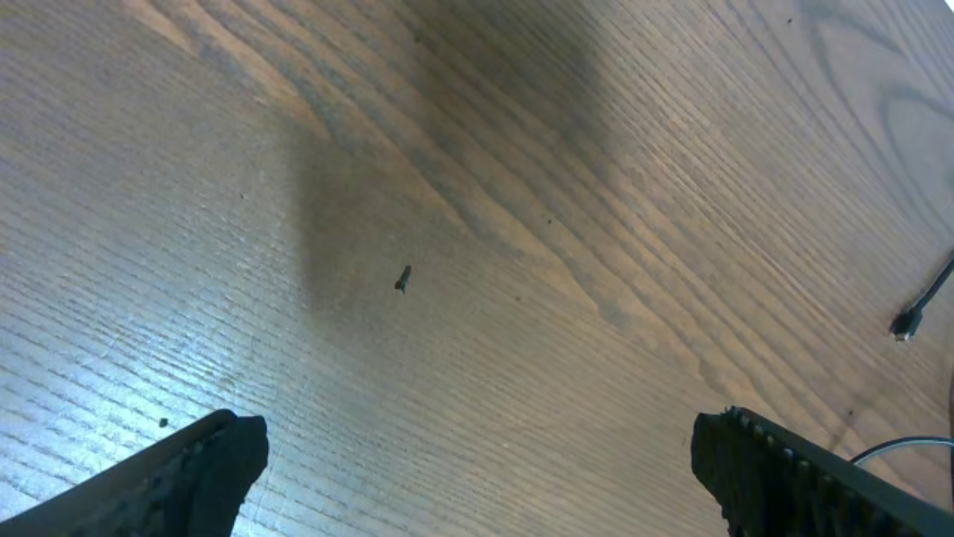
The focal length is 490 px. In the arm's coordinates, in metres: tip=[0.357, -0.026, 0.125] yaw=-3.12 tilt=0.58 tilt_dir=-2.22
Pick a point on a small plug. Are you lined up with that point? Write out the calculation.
Small plug: at (905, 322)
Where the gripper would land: (367, 340)
Gap right in the picture ≈ 0.389 m
Gap up in the picture ≈ -0.006 m (measured in the arm's xy plane; from this camera angle, the point appears above the landing spot)
Picture right, in the arm's axes = (cos(yaw), sin(yaw)) = (cos(-3.12), sin(-3.12)) = (-1.000, -0.022)
Picture up, in the arm's axes = (-sin(yaw), cos(yaw)) = (0.022, -1.000)
Move = gap right · picture right + gap up · picture up = 0.389 · (-1.000, -0.022) + (-0.006) · (0.022, -1.000) = (-0.389, -0.003) m
Target = tip + move = (0.357, -0.026) + (-0.389, -0.003) = (-0.032, -0.029) m
Length of the move = √((-0.389)² + (-0.003)²) = 0.389 m
Lined up (within 0.02 m)? 0.389 ≥ 0.02, so no
